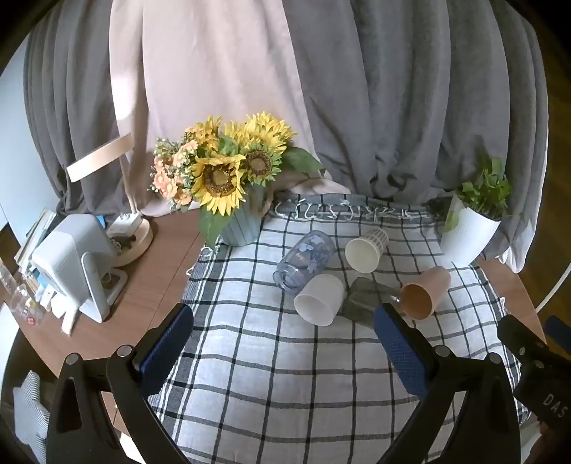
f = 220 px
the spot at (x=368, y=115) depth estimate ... 38.3 centimetres
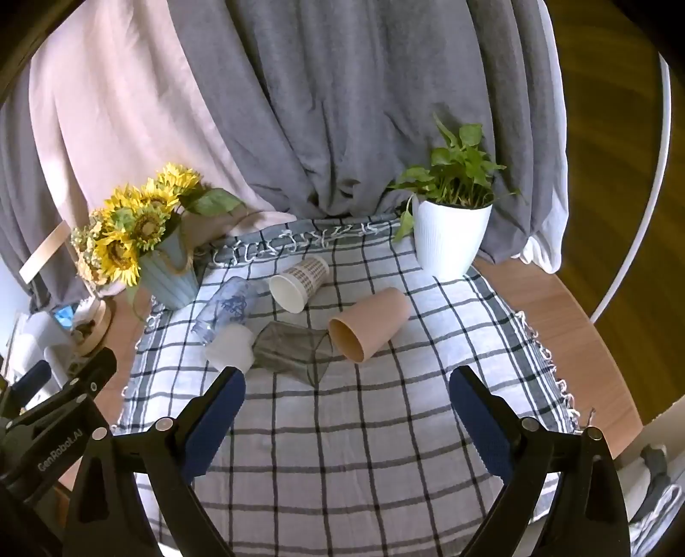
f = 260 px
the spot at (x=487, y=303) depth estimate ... 40.6 centimetres
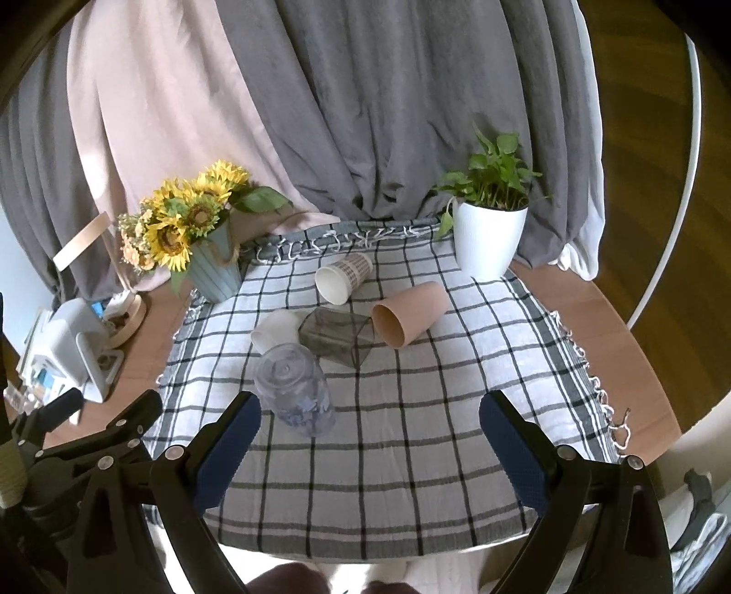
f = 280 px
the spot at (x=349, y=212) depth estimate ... 60.8 centimetres
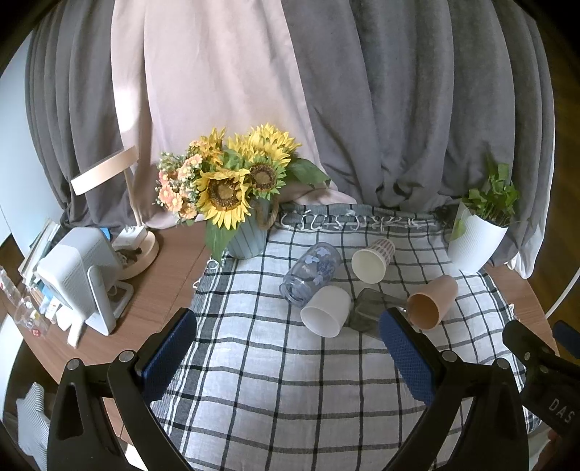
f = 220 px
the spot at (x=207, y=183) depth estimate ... 30.1 centimetres
